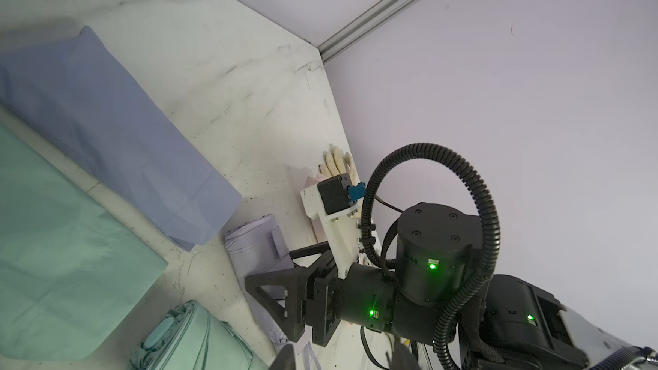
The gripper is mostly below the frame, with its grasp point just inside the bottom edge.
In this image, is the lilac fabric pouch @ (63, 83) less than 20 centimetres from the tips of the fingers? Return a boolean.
False
